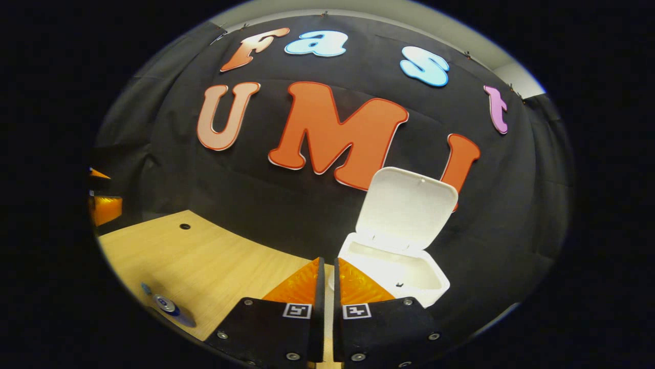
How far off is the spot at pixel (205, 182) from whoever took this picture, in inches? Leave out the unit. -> 21.0
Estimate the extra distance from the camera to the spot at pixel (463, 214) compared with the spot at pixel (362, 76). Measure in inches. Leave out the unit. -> 3.6
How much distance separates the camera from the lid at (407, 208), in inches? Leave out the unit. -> 12.7
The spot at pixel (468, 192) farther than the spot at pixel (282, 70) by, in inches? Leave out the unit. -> 2.3
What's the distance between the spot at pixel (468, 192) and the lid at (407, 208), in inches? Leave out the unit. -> 14.6
